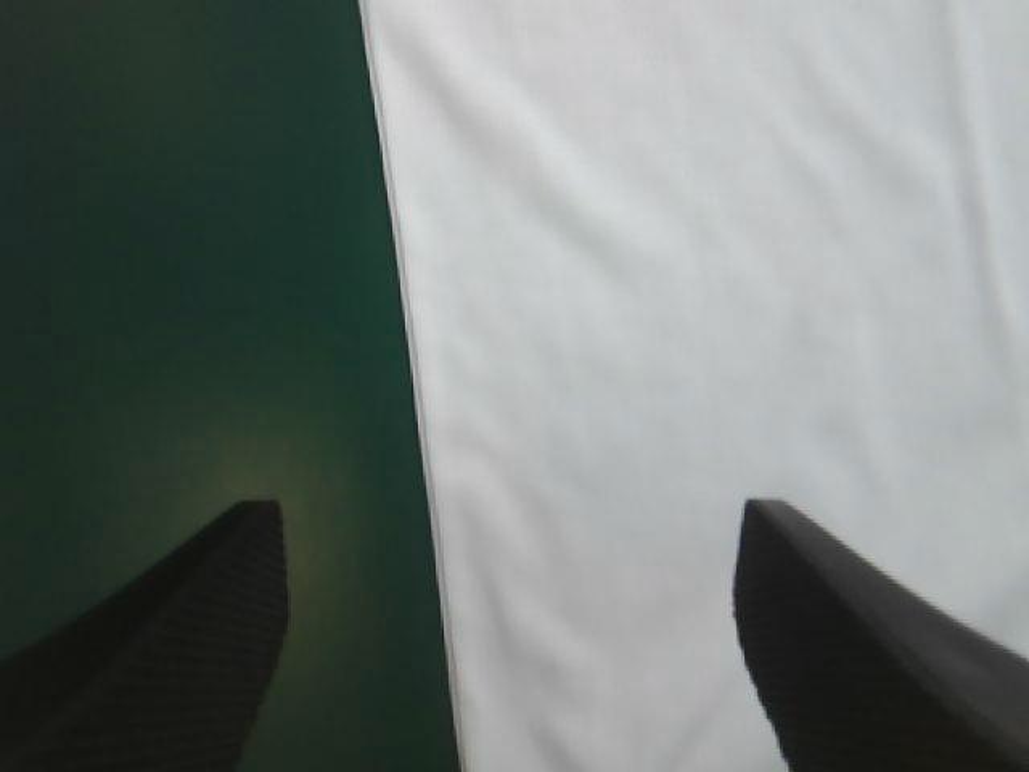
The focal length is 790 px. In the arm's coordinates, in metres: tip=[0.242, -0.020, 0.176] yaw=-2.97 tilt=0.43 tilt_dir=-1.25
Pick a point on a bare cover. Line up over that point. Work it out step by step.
Bare cover: pixel (179, 242)
Where the gripper would land: (542, 472)
Error right in the image ≈ -0.107 m
Error up in the image ≈ 0.073 m
Image right, in the arm's axes = (cos(yaw), sin(yaw)) = (cos(-2.97), sin(-2.97)) = (-0.985, -0.171)
Image up, in the arm's axes = (-sin(yaw), cos(yaw)) = (0.171, -0.985)
Move = error right · image right + error up · image up = -0.107 · (-0.985, -0.171) + 0.073 · (0.171, -0.985) = (0.118, -0.054) m
Target = tip + move = (0.242, -0.020) + (0.118, -0.054) = (0.360, -0.074) m
Length of the move = √(0.118² + (-0.054)²) = 0.130 m
Already lined up (within 0.02 m)? 0.130 ≥ 0.02, so no
